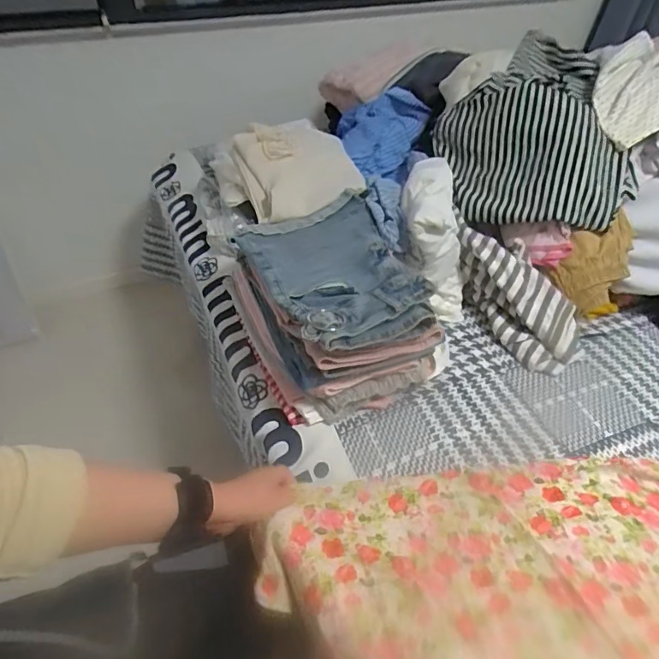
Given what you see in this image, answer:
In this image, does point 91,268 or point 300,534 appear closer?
point 300,534

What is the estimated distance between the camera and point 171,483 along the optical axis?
0.449 metres

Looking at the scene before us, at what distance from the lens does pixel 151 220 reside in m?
1.154

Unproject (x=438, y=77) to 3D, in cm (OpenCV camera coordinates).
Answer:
(23.4, -54.0, 106.1)

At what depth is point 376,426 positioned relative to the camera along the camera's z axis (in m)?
0.663

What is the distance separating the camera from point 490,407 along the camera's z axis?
69.4cm

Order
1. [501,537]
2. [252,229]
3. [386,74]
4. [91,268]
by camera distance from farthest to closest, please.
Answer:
[91,268] → [386,74] → [252,229] → [501,537]

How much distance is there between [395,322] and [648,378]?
0.443m

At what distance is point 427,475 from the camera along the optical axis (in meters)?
0.602

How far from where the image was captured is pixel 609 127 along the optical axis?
80.3 centimetres

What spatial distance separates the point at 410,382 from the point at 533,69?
1.934 feet

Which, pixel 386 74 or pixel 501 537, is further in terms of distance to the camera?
pixel 386 74

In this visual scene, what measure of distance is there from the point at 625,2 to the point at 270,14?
4.067 ft

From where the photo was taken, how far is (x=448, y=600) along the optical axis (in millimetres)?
515

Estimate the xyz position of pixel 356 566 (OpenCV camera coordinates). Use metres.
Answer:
(0.029, 0.256, 0.535)

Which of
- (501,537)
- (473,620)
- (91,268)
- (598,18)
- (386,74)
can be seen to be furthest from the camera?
(598,18)

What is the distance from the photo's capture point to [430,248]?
0.782 m

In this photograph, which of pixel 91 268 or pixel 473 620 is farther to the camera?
pixel 91 268

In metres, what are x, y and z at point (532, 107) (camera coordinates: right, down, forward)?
(0.341, -0.373, 0.832)

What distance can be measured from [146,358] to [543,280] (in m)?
1.378

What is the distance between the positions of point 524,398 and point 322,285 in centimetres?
33.2

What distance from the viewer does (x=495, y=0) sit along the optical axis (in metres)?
1.666

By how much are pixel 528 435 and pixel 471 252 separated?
0.990ft
